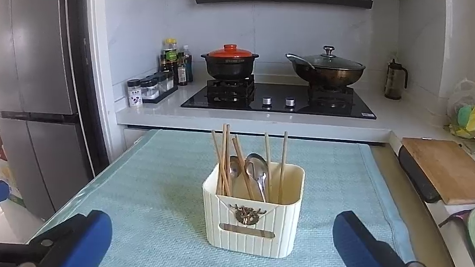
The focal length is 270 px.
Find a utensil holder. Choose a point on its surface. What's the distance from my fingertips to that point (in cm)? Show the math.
Where the fingertips would meet: pixel (223, 206), depth ≈ 12.9 cm
Utensil holder: pixel (243, 225), depth ≈ 41.8 cm
Forward = object depth - fingertip depth = 41.8 - 12.9 = 28.9 cm
Right of the fingertips ≈ 3.5 cm
Down from the fingertips ≈ 11.5 cm
Total distance = sqrt(forward^2 + right^2 + down^2) = sqrt(28.9^2 + 3.5^2 + 11.5^2) = 31.3 cm
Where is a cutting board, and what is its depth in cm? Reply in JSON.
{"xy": [445, 169], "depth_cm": 48.6}
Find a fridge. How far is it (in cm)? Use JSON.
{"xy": [22, 5], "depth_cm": 88.4}
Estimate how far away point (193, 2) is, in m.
1.325
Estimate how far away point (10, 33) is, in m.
0.963
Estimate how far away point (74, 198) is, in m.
0.590
